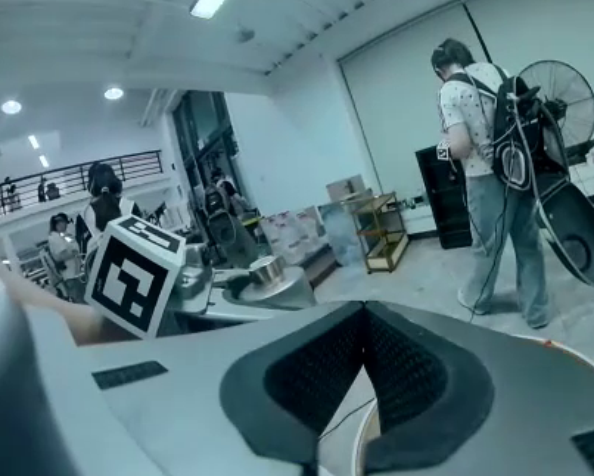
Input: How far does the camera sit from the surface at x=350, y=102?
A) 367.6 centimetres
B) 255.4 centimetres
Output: B)
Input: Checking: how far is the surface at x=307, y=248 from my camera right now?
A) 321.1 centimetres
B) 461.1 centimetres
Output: A)
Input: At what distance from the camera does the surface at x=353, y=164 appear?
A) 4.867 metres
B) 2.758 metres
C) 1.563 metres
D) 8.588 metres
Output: B)
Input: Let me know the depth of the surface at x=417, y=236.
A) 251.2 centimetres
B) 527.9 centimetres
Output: A)
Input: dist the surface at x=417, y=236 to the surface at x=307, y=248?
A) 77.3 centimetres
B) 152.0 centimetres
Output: B)
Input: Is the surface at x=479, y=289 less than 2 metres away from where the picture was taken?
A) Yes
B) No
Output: A)
